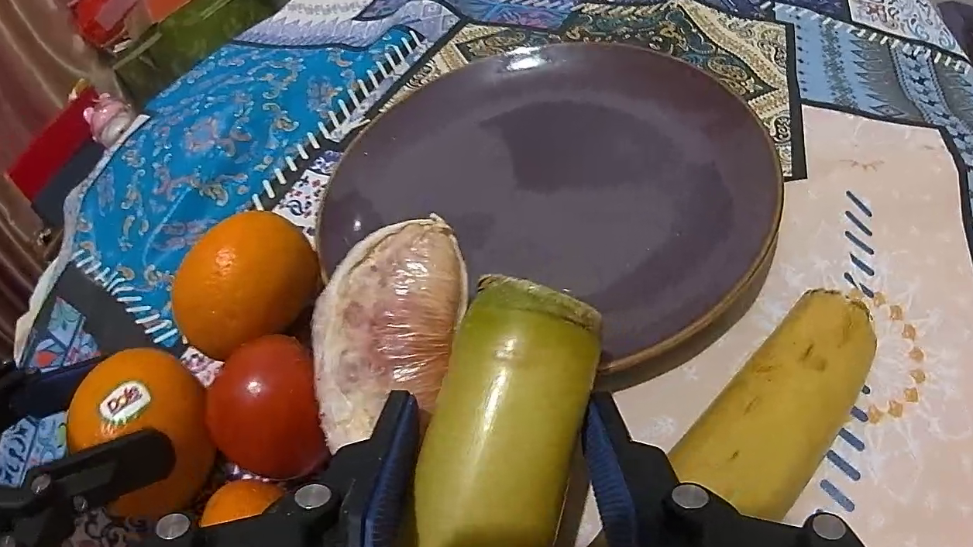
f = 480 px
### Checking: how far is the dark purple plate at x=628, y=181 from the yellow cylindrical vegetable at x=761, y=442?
~4.8 inches

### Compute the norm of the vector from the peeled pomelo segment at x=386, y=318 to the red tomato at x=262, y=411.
~1.9 inches

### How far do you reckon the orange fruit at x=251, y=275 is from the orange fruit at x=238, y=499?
~2.9 inches

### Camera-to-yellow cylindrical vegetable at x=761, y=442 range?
~3.9 inches

